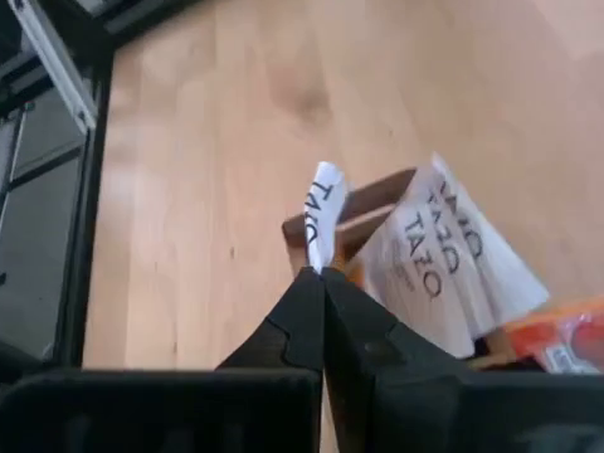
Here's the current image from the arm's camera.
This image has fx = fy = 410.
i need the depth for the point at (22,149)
approx. 88.4 in
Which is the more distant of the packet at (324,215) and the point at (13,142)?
the point at (13,142)
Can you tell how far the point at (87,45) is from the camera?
approx. 17.4 in
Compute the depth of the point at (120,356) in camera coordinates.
approx. 11.4 in
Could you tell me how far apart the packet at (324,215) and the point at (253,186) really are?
approx. 6.7 in
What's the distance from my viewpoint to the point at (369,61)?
approx. 11.8 in
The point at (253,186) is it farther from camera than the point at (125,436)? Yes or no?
yes
